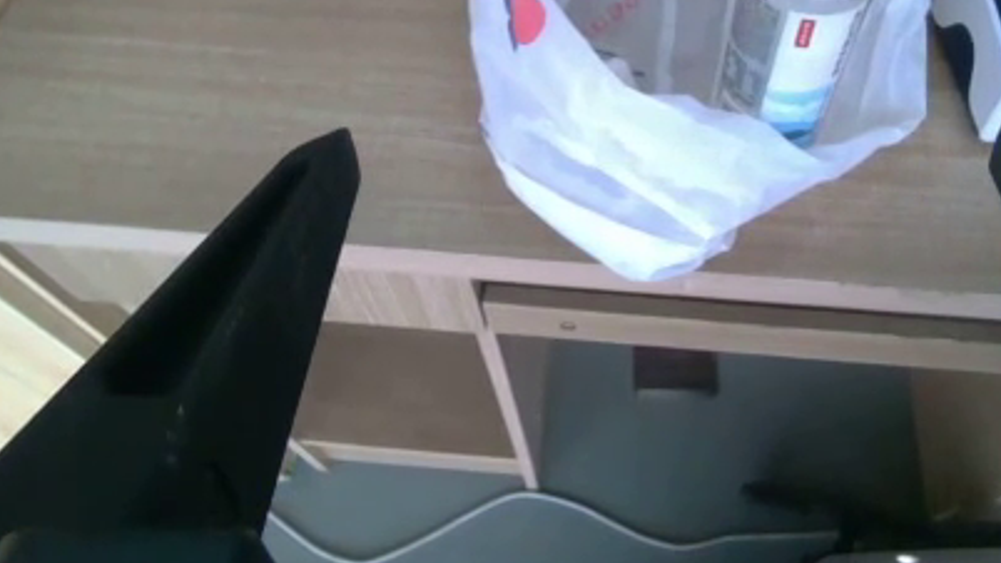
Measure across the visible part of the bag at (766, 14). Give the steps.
Actual size ≈ 25.8 cm
Endpoints: (472, 30), (927, 6)
Size in the image = √((927 - 472)² + (30 - 6)²) = 456 px
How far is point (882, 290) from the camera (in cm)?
43.2
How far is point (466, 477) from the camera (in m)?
1.05
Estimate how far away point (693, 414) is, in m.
1.10
